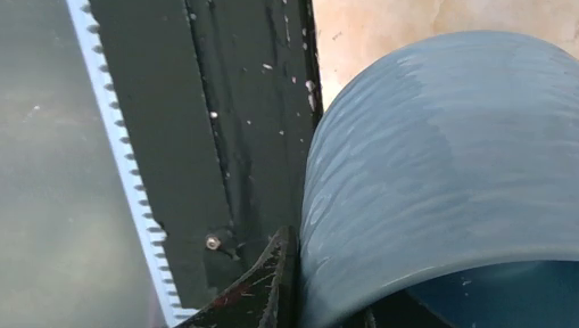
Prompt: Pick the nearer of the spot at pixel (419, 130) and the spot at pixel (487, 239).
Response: The spot at pixel (487, 239).

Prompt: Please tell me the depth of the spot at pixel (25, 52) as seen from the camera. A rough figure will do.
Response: 12in.

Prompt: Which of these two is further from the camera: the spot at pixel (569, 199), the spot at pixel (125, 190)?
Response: The spot at pixel (125, 190).

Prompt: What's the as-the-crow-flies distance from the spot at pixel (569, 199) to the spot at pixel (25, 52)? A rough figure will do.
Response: 12in.

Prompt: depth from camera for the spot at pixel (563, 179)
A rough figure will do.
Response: 3in.

